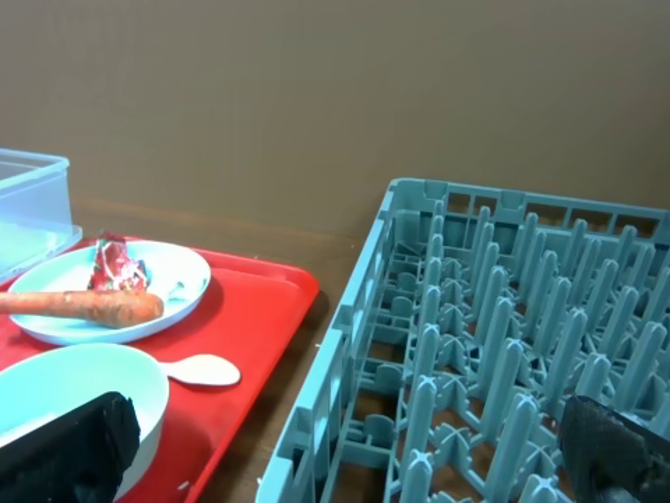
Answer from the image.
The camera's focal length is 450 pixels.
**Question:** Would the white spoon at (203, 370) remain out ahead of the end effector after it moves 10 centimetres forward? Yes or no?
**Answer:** Yes

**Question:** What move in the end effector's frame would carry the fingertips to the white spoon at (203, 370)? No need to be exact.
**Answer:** Move the gripper 12 centimetres left, 17 centimetres down and 22 centimetres forward.

